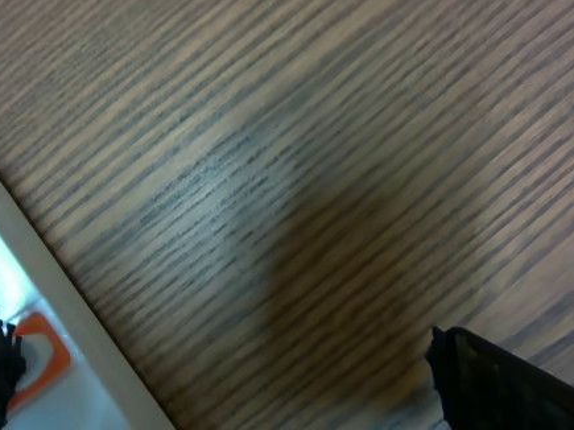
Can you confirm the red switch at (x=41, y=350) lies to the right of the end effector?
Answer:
nope
